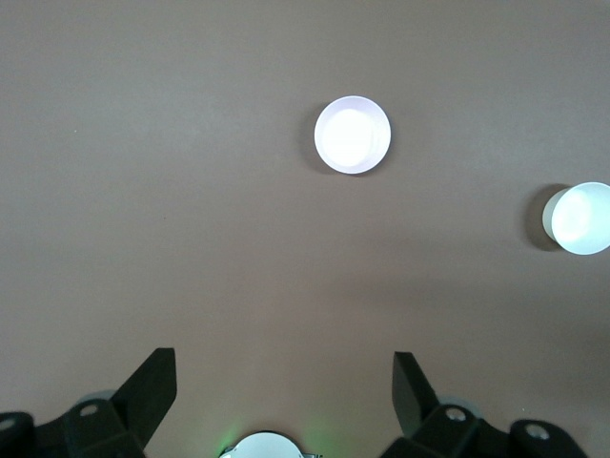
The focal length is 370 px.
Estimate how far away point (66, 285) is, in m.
0.674
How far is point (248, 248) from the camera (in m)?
0.660
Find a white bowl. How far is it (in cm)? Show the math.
Pixel: (579, 218)
Edge pixels: (576, 186), (576, 254)
Size in the image = 254 − 186 = 68 px
Physical size ≈ 11.4 cm
Depth = focal length × physical size / size in the image = 370 × 11.4 / 68 = 62.0 cm
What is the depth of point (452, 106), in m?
0.618
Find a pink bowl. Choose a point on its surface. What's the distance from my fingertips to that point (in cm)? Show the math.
Where the fingertips would meet: pixel (284, 372), depth ≈ 16.4 cm
Pink bowl: pixel (353, 135), depth ≈ 62.6 cm
Ahead = object depth − fingertip depth = 62.6 − 16.4 = 46.2 cm
Right of the fingertips ≈ 8.7 cm
Down from the fingertips ≈ -22.8 cm
Total distance = √(ahead² + right² + down²) = √(46.2² + 8.7² + (-22.8)²) = 52.2 cm
